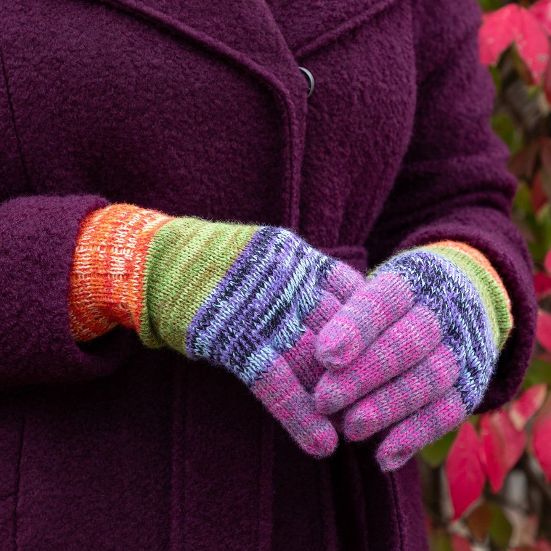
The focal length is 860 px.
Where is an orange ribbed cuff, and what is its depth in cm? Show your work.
Position in the image: (111, 269)
Opposite edges: (87, 340), (130, 205)
Apparent size = sqrt((130 - 87)^2 + (340 - 205)^2) = 142 px
Real size: about 8.0 cm
Distance from the camera = focal length * real size / apparent size = 860 * 8.0 / 142 = 48.5 cm
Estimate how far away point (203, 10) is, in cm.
53.1
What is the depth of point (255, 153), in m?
0.548
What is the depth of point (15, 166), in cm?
51.8
